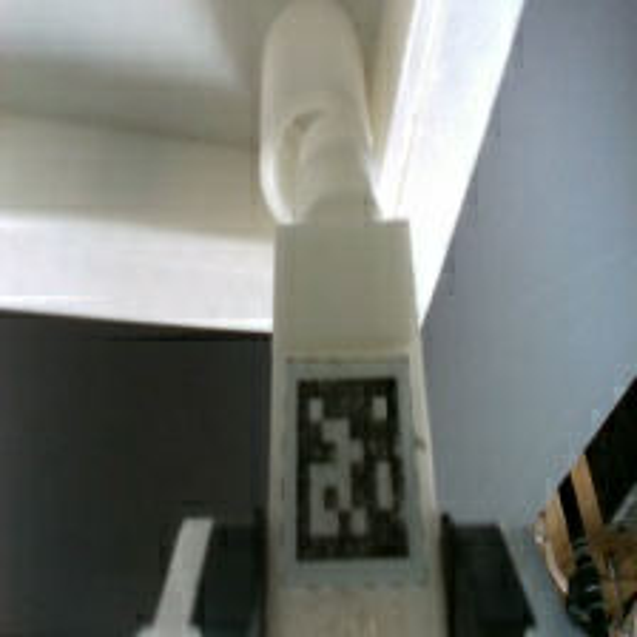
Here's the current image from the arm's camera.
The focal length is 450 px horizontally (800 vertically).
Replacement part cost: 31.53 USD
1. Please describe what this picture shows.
The picture shows a close view of a pale handle-like part bearing a black and white square-patterned marker, with a white structure behind it and a grey surface to the right.
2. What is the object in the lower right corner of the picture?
It is a partly visible tan or brown object with black parts, whose exact identity is unclear.
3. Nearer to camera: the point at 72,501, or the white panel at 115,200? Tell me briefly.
Should be the white panel at 115,200.
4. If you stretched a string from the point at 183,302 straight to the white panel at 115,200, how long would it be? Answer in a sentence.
It comes to 2.8 cm.
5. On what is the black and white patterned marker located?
On the pale handle-like part.
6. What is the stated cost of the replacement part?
31.53 USD
